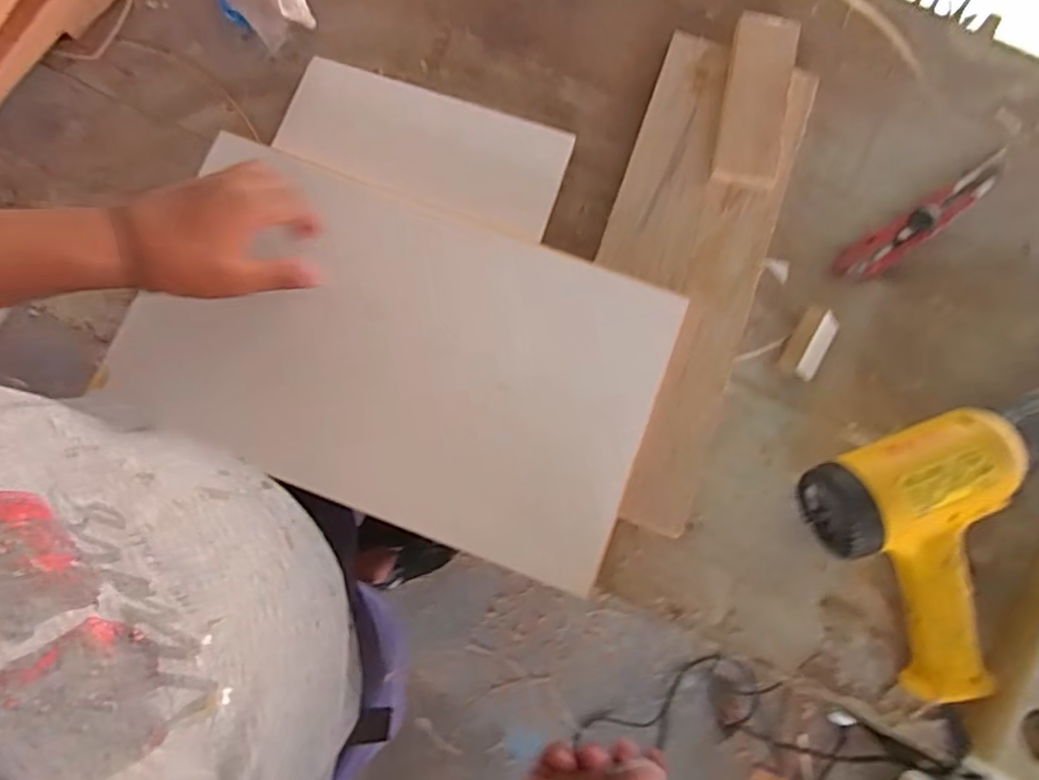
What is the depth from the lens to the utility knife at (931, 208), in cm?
56.1
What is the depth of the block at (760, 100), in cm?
56.0
